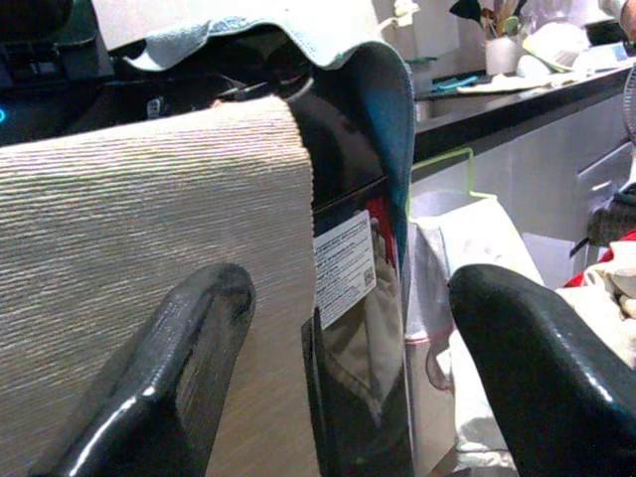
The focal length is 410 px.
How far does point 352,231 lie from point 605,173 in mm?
1161

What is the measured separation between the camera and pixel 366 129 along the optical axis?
232 mm

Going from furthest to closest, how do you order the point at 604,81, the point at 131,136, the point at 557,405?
the point at 604,81 → the point at 131,136 → the point at 557,405

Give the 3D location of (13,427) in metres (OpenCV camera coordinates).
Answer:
(-0.081, 0.049, 0.105)

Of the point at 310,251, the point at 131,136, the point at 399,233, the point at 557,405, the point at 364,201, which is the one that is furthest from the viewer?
the point at 399,233

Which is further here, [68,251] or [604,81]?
[604,81]

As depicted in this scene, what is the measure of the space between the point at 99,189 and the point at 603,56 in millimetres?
1468

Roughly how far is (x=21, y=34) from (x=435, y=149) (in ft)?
1.75

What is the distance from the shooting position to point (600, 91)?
0.98 meters

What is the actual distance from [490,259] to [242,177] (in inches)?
21.38

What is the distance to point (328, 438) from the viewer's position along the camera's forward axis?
225 mm

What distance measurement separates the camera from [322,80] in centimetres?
20.2

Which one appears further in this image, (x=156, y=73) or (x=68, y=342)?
(x=156, y=73)

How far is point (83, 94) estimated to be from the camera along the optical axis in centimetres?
46.5

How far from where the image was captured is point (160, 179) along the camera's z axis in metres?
0.12

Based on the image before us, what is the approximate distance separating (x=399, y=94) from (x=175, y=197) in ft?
0.48

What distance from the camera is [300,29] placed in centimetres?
20.1

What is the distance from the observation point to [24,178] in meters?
0.10

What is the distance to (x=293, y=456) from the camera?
194 mm

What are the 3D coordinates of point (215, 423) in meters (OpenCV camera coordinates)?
(-0.021, 0.037, 0.080)

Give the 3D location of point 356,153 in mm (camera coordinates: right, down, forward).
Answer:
(19, -47, 221)

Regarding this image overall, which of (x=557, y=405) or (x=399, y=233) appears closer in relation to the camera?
(x=557, y=405)

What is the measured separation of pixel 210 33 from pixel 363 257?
0.18 meters
